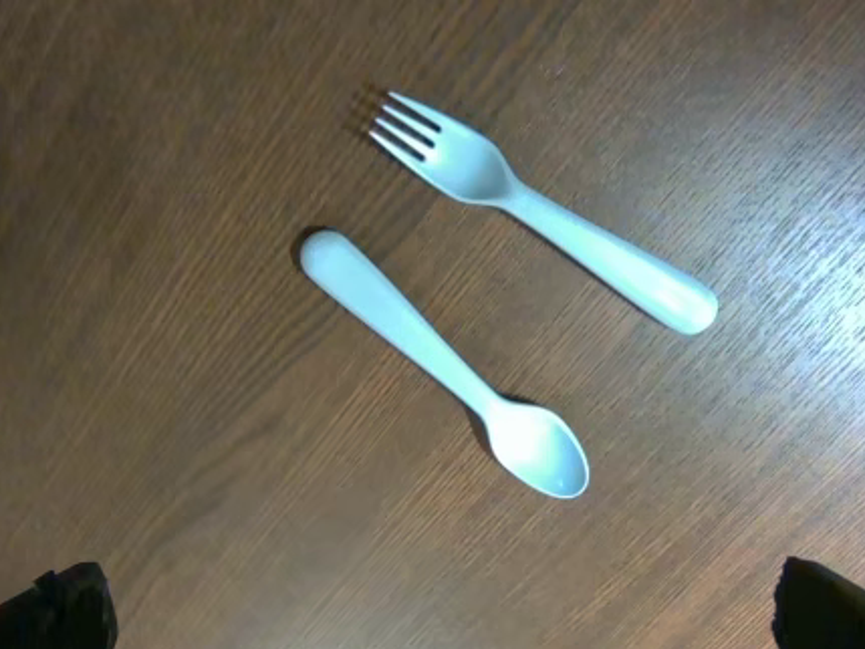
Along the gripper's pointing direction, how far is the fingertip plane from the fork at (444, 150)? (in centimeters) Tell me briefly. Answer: To be level with the fork at (444, 150), the gripper must still advance 19.0 centimeters.
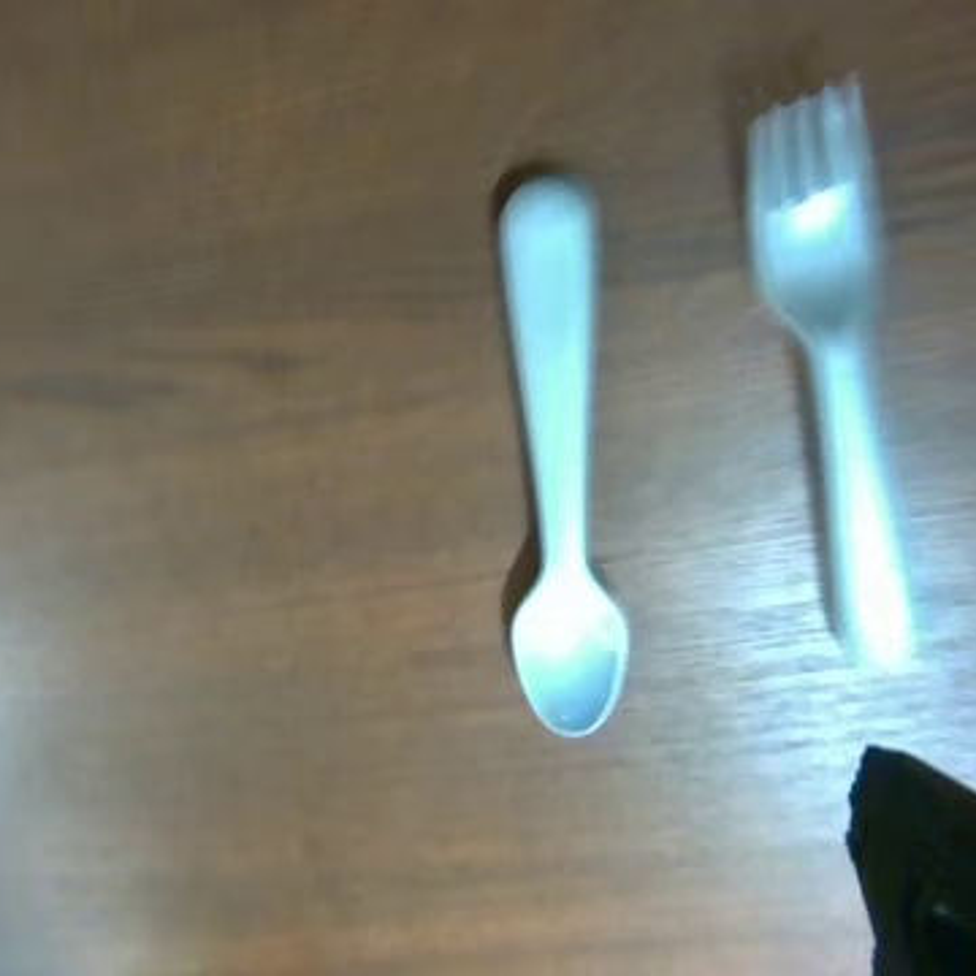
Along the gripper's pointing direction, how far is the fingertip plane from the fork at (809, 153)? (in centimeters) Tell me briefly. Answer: To be level with the fork at (809, 153), the gripper must still advance 14.7 centimeters.
